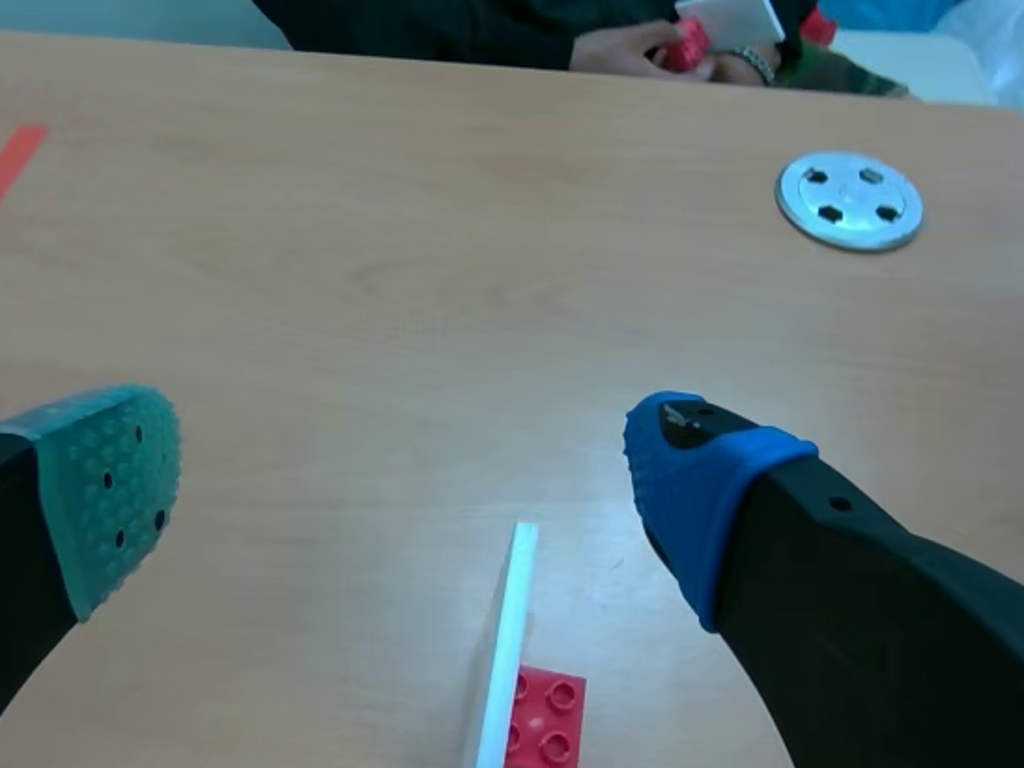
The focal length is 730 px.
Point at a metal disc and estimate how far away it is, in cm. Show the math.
Position in the image: (851, 200)
Edges: (776, 182), (919, 218)
Apparent size = √((919 - 776)² + (218 - 182)²) = 147 px
Actual size ≈ 7.6 cm
Depth = focal length · actual size / apparent size = 730 · 7.6 / 147 = 37.7 cm
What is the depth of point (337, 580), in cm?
28.4
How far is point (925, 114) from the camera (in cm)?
44.2
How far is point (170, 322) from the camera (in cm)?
35.3
